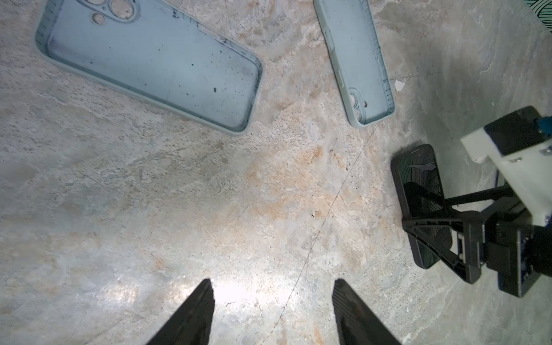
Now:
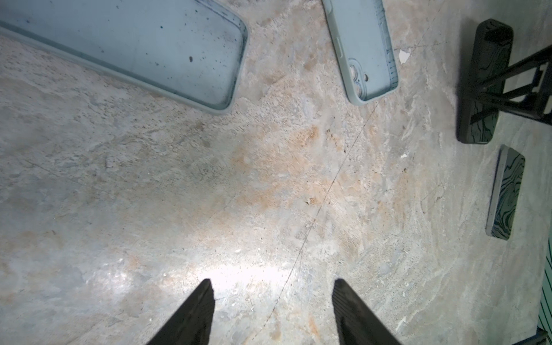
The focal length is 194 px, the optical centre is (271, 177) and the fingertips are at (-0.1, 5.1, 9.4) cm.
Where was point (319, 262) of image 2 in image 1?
[324, 272]
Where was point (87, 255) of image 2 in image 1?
[120, 255]
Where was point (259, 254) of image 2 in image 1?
[268, 261]
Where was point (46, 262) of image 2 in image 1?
[86, 259]
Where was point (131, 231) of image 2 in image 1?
[158, 235]
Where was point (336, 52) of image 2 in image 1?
[338, 83]
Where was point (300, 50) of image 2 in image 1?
[306, 81]
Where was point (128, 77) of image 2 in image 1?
[164, 105]
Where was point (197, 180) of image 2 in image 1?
[216, 191]
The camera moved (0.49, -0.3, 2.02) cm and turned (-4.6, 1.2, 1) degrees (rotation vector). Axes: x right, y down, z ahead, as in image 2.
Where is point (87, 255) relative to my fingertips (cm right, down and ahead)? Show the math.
In image 1: (120, 255)
Lens distortion: small
Corrected for the turn = (120, 255) rotated by (4.6, -1.2, -1) degrees = (119, 241)
Parallax in x = 119 - 87 = 32 px
Pixels from centre = 119 - 271 = -152 px
Depth = (focal length * move right - pixels from centre * move ahead) / parallax = (194 * 0.49 - (-152) * 2.02) / 32 = (95.06 - (-307.04)) / 32 = 402.1 / 32 = 12.6 cm
Right of the camera ~ -12.0 cm
Down from the camera ~ 4.7 cm
Offset = (right, down, depth) - fingertips = (-12.0, 4.7, 12.6) - (-0.1, 5.1, 9.4) = (-11.9, -0.4, 3.2) cm
Would closing now pinch that exact spot? no
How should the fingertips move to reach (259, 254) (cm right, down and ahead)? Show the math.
In image 1: (268, 261)
Lens distortion: small, but non-square pixels can throw off triangulation
Estimated depth ~ 17.4 cm
Right of the camera ~ -1.1 cm
Down from the camera ~ 6.4 cm
Offset = (right, down, depth) - fingertips = (-1.1, 6.4, 17.4) - (-0.1, 5.1, 9.4) = (-1.0, 1.3, 8.0) cm
Would closing now pinch that exact spot? no
